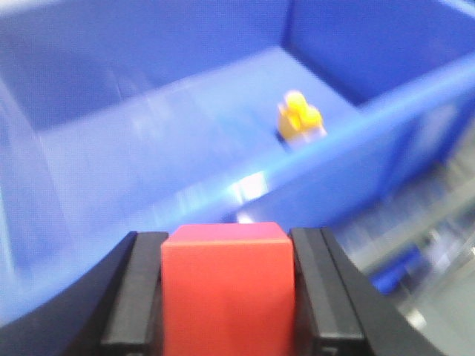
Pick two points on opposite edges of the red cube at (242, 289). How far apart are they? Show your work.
Physical size ≈ 3.4 cm
Edges: (162, 289), (295, 289)
Size in pixels = 295 - 162 = 133 px
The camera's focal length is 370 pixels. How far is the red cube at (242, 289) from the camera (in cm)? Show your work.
Distance from the camera = focal length · physical size / size in pixels = 370 · 3.4 / 133 = 9.5 cm
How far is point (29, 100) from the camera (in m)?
0.465
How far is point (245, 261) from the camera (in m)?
0.096
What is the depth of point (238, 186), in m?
0.230
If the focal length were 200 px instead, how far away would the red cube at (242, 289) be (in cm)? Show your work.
Distance from the camera = focal length · physical size / size in pixels = 200 · 3.4 / 133 = 5.1 cm
